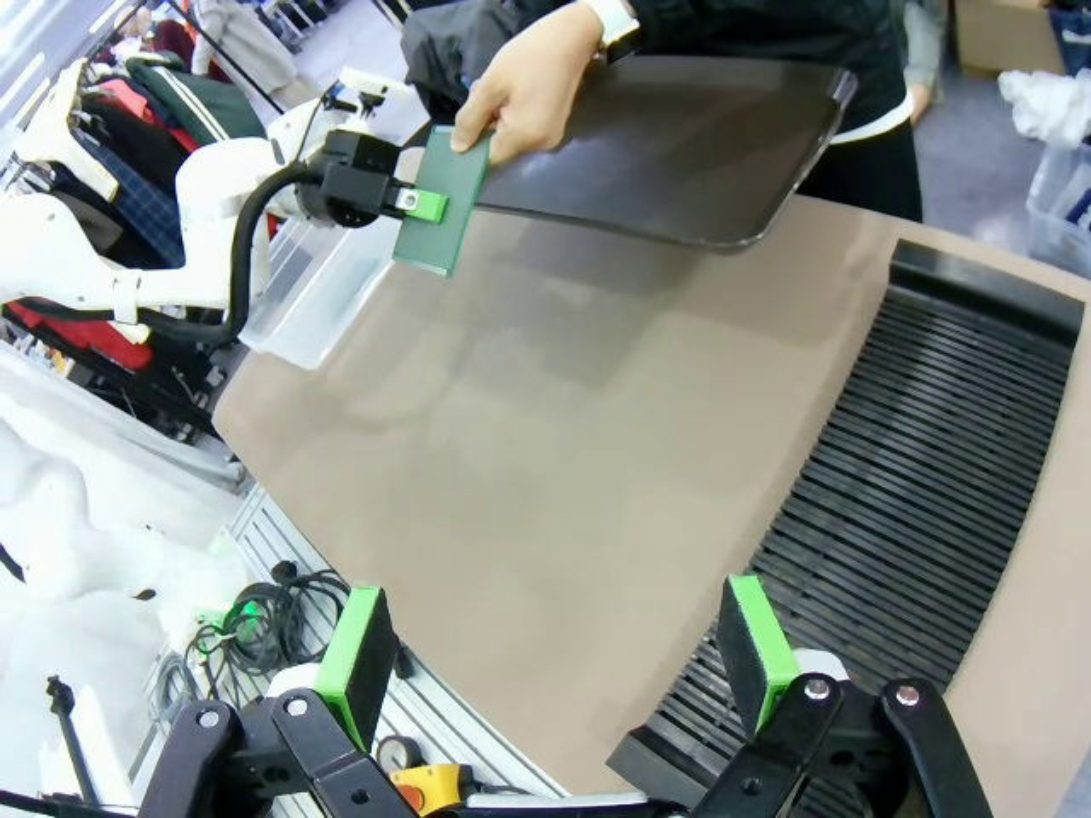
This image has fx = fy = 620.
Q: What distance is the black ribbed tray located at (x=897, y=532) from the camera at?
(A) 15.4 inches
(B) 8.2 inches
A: (A)
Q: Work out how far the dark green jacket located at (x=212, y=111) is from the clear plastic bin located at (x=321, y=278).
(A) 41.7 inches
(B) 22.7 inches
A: (A)
